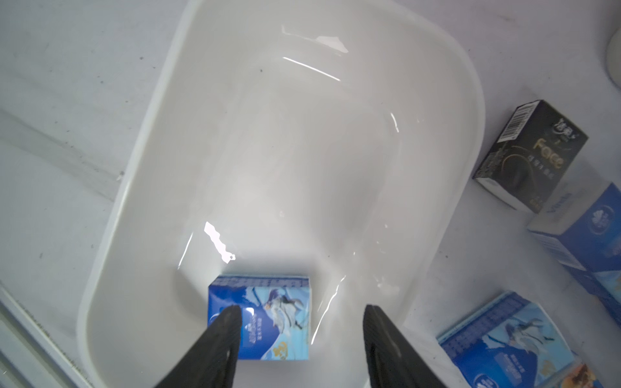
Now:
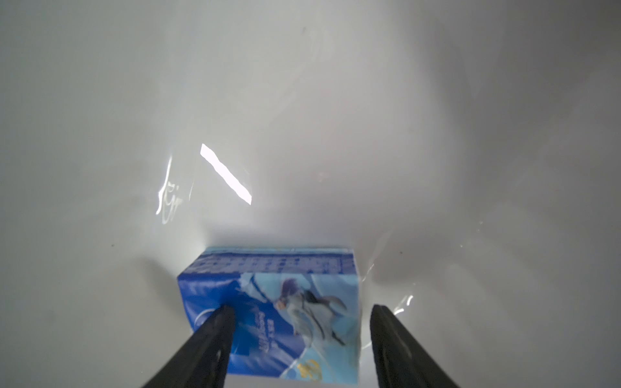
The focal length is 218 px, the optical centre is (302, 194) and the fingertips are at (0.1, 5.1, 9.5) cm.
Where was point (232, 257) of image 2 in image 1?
[239, 278]
